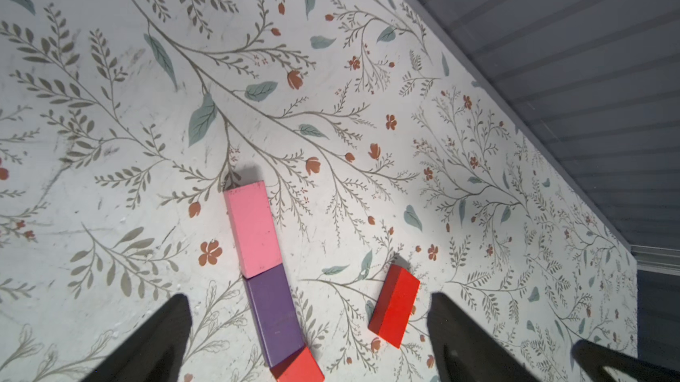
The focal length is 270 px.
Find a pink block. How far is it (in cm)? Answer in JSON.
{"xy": [249, 212], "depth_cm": 19.5}
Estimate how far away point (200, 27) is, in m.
0.210
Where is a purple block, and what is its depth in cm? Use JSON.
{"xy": [273, 310], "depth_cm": 19.4}
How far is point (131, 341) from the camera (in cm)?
7.1
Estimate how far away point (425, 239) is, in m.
0.294
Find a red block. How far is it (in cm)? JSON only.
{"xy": [400, 286], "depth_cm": 25.1}
